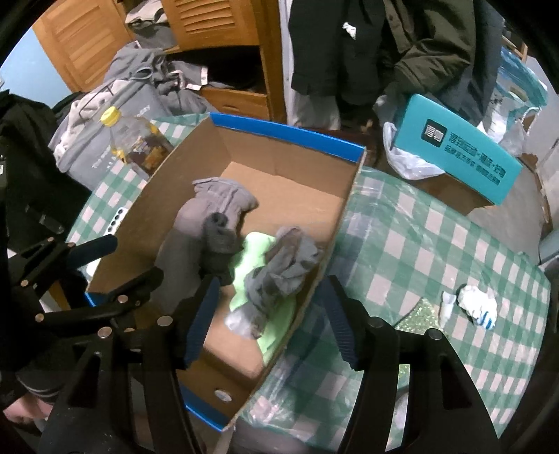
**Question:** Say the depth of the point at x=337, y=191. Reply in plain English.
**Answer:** It's roughly 29.4 cm from the lens.

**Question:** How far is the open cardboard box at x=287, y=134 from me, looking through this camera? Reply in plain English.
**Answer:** I'd say 24.5 cm.

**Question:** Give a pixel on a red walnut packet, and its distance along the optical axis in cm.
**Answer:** I can't spot any red walnut packet.

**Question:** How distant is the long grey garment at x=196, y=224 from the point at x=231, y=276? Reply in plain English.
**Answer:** 8.3 cm or so.

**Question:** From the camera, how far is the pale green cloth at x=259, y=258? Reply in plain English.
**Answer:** It's about 28.4 cm away.

